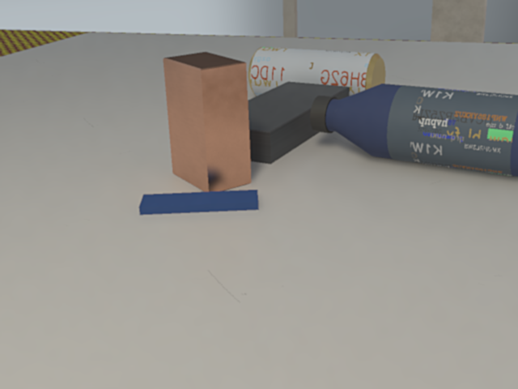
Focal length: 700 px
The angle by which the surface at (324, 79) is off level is 81°.
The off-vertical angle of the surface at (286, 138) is 0°.
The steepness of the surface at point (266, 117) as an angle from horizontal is 0°.
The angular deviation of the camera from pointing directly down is 68°.
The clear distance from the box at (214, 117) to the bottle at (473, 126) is 7.8 centimetres.
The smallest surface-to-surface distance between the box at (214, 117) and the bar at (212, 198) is 0.7 centimetres.
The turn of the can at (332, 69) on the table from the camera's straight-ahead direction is 62°.
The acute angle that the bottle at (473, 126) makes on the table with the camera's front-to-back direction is 59°.
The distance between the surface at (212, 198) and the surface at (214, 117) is 5.6 centimetres.
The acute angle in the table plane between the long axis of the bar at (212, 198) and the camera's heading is 89°.
